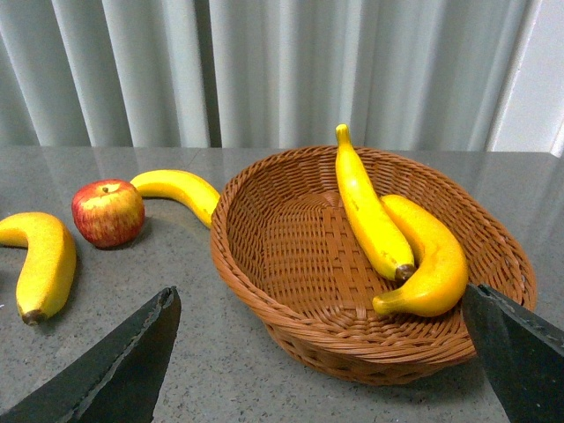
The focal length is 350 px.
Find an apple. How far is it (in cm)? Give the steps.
Position in the image: (108, 207)
Opposite edges: (100, 180), (117, 245)
Span in the image = √((117 - 100)² + (245 - 180)²) = 67 px
True span ≈ 7.2 cm
Depth = focal length × true span / span in the image = 350 × 7.2 / 67 = 37.6 cm
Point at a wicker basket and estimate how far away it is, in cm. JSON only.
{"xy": [286, 253], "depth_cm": 35.3}
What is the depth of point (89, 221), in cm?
35.4
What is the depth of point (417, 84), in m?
0.632
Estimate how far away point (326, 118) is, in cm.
66.9
